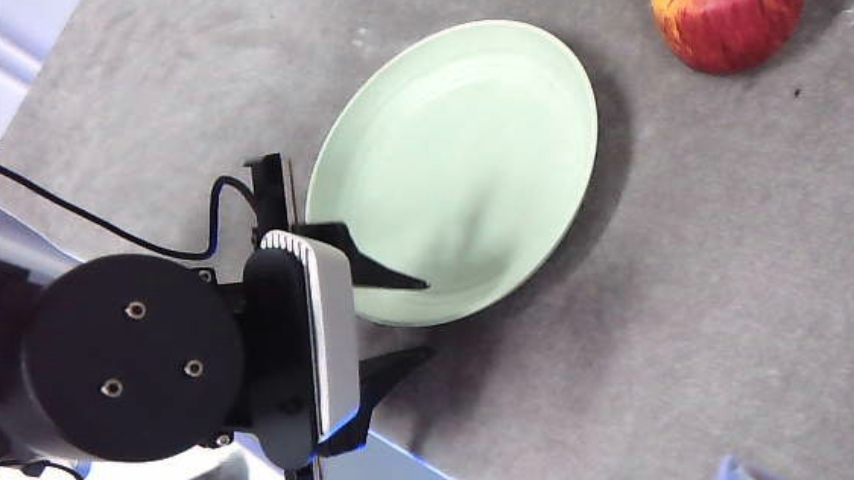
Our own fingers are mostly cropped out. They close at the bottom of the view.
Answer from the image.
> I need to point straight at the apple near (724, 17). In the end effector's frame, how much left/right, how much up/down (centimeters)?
10.9 cm to the right, then 9.8 cm up
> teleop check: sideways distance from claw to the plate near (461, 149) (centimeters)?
1.7 cm to the left
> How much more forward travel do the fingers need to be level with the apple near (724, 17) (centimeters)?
Approx. 23.5 cm
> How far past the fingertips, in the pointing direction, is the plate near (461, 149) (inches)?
Approx. 13.3 in
